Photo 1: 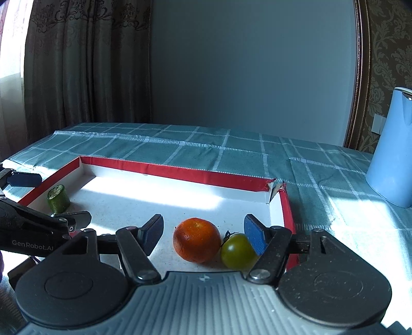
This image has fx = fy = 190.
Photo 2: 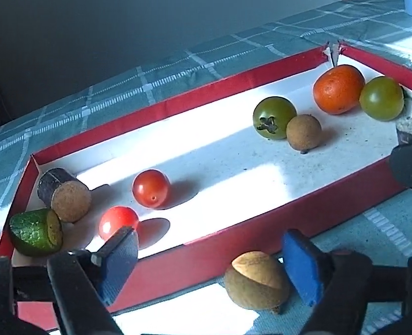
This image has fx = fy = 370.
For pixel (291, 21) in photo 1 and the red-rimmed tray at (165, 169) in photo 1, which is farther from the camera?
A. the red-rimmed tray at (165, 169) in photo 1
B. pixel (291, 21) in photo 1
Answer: B
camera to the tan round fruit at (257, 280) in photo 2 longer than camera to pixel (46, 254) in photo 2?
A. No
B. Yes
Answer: A
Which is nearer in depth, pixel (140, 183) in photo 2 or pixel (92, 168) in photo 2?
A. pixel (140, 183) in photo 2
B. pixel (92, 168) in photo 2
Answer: A
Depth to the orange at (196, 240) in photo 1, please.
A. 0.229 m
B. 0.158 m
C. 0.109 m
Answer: B
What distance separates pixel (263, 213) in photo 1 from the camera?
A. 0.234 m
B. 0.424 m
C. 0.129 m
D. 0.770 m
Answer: A
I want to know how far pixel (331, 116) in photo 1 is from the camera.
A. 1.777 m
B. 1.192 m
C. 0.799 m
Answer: C
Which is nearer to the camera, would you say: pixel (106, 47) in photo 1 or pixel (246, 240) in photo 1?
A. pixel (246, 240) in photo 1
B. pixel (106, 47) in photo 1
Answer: A
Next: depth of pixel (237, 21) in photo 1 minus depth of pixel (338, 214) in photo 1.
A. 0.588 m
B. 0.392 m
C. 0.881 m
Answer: A
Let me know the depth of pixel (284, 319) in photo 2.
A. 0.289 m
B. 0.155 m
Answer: B
